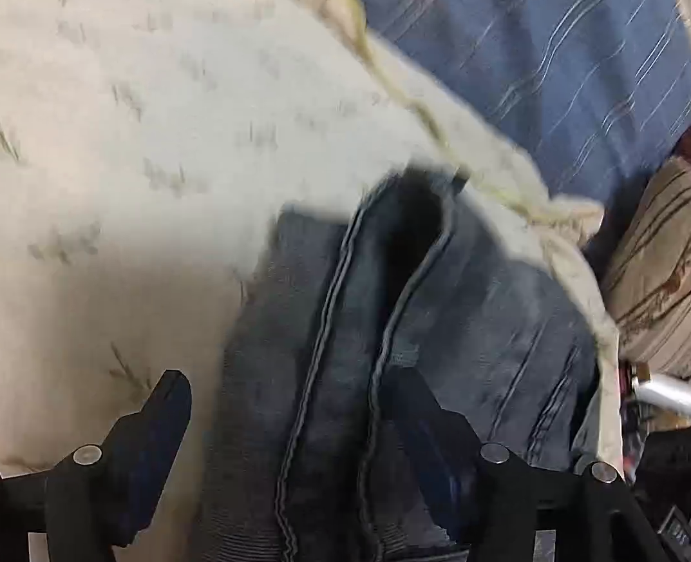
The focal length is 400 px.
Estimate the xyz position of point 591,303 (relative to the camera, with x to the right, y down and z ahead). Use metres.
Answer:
(0.352, 0.034, 0.485)

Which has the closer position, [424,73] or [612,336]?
[424,73]

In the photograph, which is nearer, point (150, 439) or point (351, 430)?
point (150, 439)

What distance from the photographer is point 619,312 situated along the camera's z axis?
516 mm

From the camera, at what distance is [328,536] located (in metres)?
0.104

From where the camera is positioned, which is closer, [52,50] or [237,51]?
[52,50]

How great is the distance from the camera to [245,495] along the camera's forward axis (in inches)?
4.04

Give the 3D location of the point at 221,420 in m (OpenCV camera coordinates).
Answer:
(-0.038, 0.045, 0.116)

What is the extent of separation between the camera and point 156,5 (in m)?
0.174

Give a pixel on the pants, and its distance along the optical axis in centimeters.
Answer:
[368,381], 12.7 centimeters

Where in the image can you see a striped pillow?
[683,271]

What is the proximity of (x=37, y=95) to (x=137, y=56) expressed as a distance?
0.058 meters

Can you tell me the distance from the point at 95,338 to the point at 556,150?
50.4 cm

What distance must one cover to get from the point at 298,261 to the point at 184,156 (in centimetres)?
6.5

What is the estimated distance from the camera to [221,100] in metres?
0.175

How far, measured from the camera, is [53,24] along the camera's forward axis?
122 mm

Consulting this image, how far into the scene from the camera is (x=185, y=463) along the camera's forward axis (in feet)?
0.366

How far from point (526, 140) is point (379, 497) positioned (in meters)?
0.434

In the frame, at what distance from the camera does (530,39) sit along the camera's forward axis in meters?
0.323
